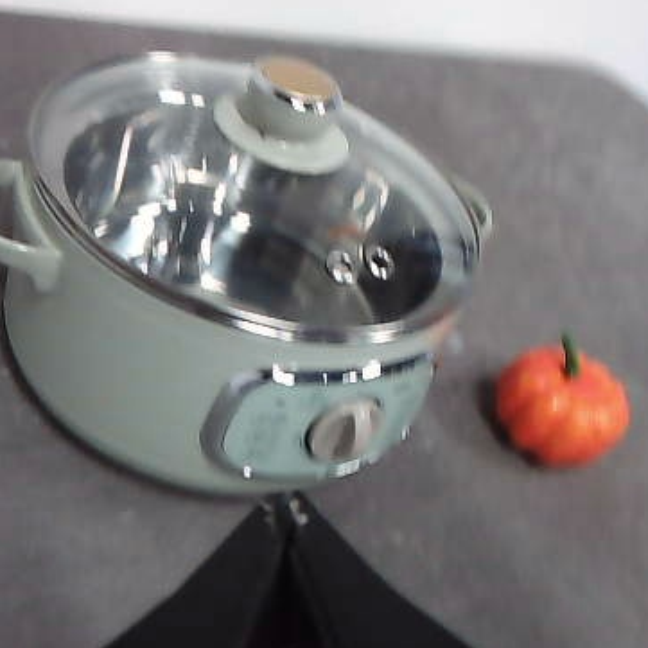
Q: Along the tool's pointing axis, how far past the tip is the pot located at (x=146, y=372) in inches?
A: 9.0 inches
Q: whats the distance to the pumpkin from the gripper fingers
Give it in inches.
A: 16.3 inches
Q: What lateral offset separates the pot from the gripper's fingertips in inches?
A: left by 2.5 inches
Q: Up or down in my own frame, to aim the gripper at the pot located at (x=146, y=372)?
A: down
